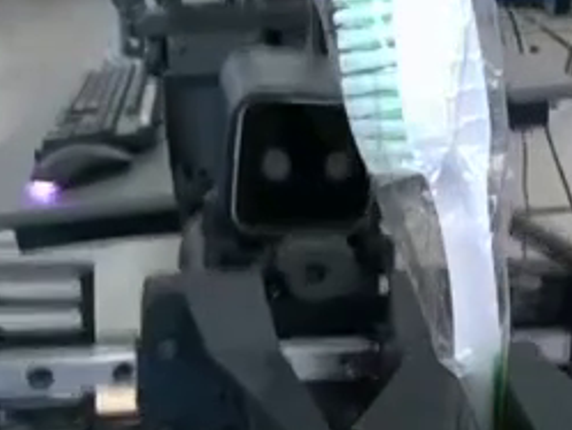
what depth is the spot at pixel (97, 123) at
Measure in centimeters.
109.0 cm.

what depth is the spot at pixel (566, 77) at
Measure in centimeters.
96.9 cm.

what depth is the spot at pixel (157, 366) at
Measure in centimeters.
19.1 cm.

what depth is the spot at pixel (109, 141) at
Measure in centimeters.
102.6 cm.

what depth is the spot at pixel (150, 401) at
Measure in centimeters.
19.2 cm.

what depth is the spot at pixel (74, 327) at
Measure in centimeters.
20.9 cm.

